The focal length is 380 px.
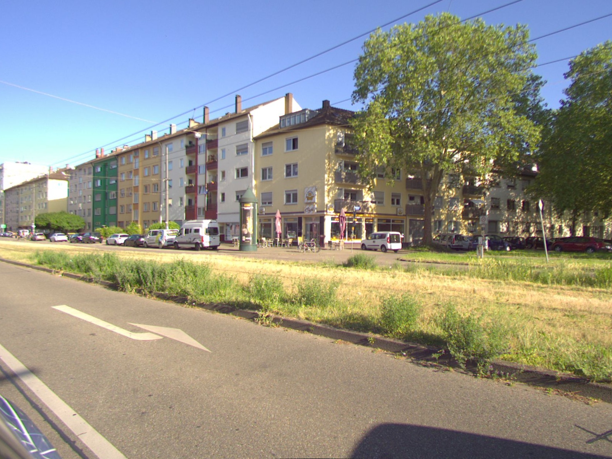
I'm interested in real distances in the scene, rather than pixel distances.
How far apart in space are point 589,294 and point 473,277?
10.9ft

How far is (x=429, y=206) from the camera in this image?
37.8m

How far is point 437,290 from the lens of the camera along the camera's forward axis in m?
9.10

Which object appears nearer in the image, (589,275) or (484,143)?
(589,275)

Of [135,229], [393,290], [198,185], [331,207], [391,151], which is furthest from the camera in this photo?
[135,229]

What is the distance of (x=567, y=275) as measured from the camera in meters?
10.2

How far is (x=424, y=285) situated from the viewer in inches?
363

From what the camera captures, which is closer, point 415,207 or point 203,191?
point 415,207

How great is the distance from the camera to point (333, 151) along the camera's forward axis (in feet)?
128

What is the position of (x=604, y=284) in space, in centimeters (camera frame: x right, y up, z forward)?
(752, -134, 936)

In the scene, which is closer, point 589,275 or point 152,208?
point 589,275

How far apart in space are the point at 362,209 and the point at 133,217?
44.7m

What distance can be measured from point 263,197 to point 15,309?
3778 centimetres

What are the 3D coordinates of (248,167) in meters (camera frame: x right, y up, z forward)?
(-6.78, 7.19, 45.78)

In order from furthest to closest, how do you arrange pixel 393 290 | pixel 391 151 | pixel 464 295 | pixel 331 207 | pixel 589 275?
pixel 331 207 > pixel 391 151 > pixel 589 275 > pixel 393 290 > pixel 464 295

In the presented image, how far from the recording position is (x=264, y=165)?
44581 millimetres

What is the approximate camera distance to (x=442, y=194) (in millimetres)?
46514

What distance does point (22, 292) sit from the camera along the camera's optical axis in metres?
9.52

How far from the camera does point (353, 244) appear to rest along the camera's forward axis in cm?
3998

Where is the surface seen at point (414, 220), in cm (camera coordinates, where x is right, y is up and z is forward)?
(1285, 99, 4476)

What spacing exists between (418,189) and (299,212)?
1427cm

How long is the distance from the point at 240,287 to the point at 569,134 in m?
33.6

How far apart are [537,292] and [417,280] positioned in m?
3.33
